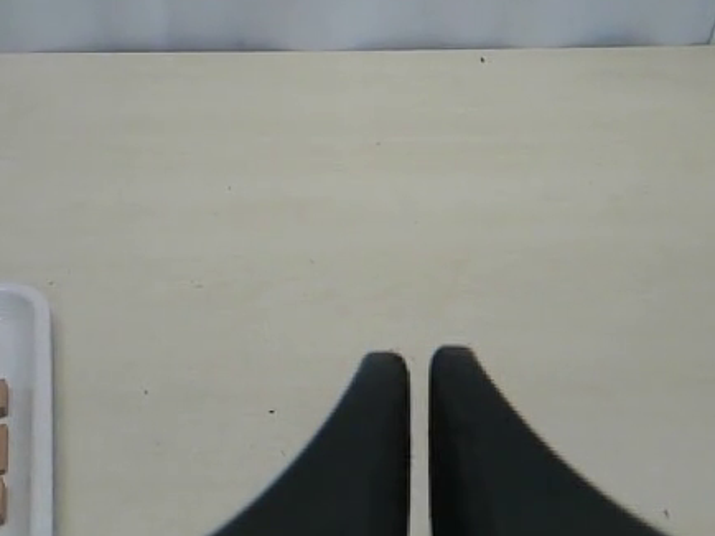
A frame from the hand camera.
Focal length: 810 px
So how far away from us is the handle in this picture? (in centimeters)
not in view

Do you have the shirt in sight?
no

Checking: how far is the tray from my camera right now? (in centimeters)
33 cm

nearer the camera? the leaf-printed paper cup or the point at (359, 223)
leaf-printed paper cup not visible

